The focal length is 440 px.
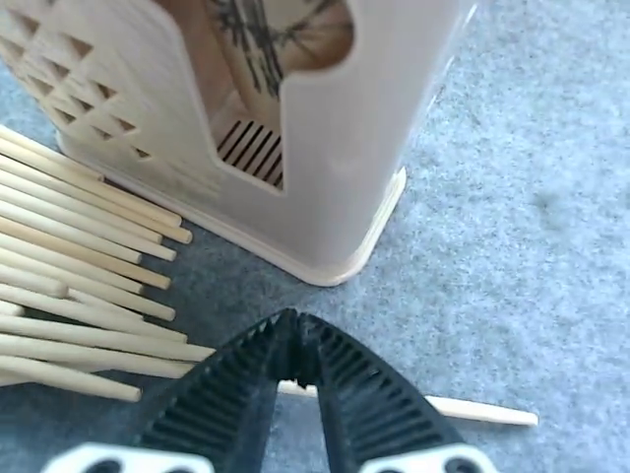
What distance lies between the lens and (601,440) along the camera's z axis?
158 mm

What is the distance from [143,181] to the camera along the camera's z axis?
6.95 inches

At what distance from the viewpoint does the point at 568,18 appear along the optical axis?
249 millimetres

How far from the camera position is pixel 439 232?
0.612 feet

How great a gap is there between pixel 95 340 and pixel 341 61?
13.2 cm

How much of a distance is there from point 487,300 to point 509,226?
36 mm

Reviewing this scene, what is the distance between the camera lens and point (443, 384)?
0.161 metres

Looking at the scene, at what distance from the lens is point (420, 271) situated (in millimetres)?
179

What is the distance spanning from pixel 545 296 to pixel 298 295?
0.324ft

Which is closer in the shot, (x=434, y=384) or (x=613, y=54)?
(x=434, y=384)

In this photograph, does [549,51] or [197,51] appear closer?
[197,51]

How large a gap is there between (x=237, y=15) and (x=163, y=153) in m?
0.073

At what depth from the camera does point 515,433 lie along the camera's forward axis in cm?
15.6

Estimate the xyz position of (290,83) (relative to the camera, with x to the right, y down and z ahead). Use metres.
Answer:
(-0.006, -0.028, 0.080)

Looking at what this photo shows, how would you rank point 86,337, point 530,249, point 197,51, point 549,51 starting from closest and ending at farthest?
point 197,51 < point 86,337 < point 530,249 < point 549,51

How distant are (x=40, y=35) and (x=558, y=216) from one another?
0.645ft

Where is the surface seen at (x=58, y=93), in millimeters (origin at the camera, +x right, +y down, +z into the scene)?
(-84, -45, 140)

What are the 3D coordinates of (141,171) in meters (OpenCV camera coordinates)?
(-0.070, -0.025, 0.168)

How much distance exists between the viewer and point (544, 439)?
156 millimetres

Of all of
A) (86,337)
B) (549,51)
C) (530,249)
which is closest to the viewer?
(86,337)

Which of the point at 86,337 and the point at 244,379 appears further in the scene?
the point at 86,337

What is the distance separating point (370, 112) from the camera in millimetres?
83

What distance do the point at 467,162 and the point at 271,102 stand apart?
0.421 feet
